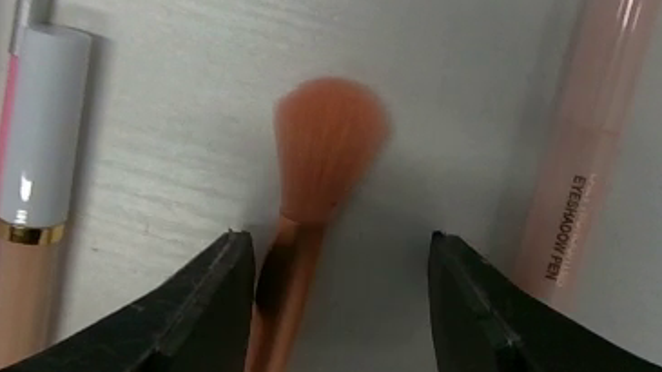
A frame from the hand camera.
the pale pink stick located at (11, 69) camera distance: 144 mm
claw tip to the orange brush distance: 27 mm
the pale pink stick located at (11, 69) lateral position vs fingertips: 66 mm to the left
